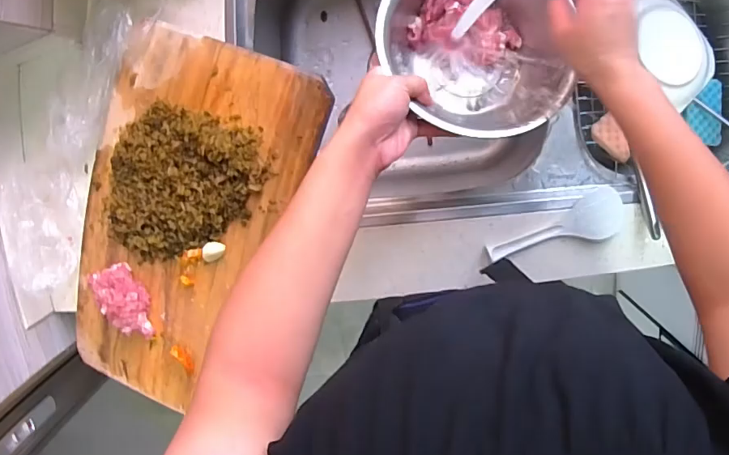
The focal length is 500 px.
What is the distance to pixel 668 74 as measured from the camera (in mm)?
599

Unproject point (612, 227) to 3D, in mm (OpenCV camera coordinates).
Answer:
(334, 2, 615)

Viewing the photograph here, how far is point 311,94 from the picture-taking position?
0.582m

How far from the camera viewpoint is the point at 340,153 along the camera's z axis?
0.415 m

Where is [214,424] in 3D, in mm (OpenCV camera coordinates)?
(-106, 129, 305)

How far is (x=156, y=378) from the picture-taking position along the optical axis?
0.710 meters

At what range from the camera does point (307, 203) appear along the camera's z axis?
0.408 metres

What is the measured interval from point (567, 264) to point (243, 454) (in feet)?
1.635

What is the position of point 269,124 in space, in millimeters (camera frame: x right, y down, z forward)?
(-119, -122, 594)

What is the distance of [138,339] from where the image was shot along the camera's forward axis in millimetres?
689

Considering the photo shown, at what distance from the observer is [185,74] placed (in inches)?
23.39

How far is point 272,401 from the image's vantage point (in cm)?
34.7

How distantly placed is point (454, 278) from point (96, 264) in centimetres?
53.5

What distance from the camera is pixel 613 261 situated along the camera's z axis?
0.621m

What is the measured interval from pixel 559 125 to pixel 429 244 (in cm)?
23.5
